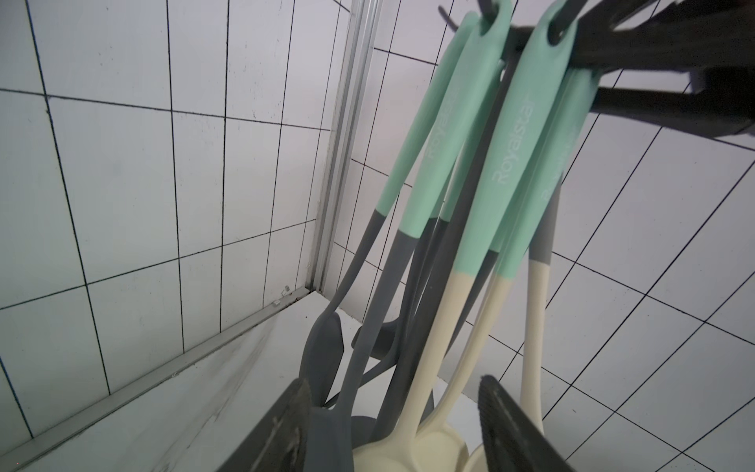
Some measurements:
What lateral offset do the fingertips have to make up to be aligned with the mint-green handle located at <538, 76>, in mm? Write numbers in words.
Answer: Right fifty-seven millimetres
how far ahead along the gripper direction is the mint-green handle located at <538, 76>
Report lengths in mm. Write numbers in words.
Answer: Fifty-six millimetres
